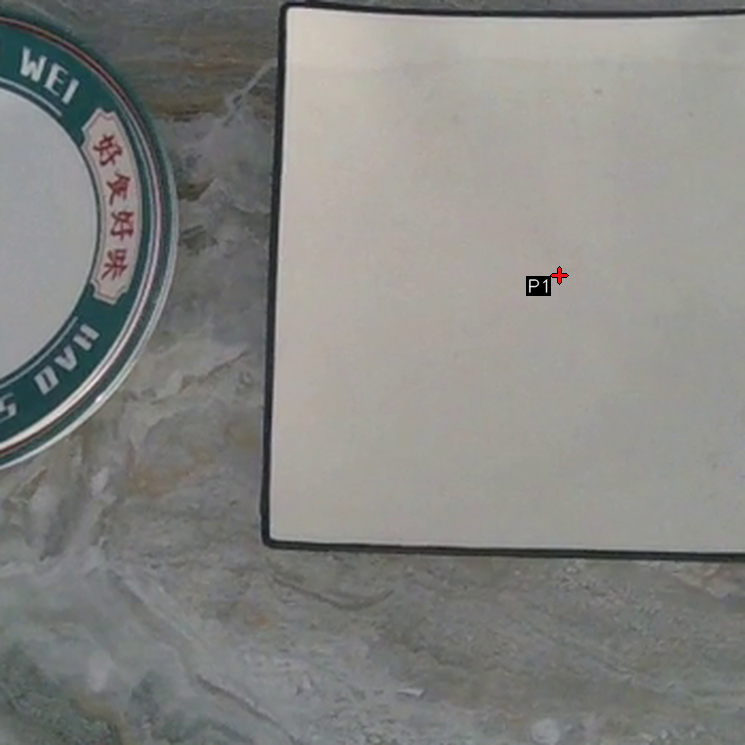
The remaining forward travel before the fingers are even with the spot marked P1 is 0.254 metres.
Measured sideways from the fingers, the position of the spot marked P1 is 0.079 metres right.
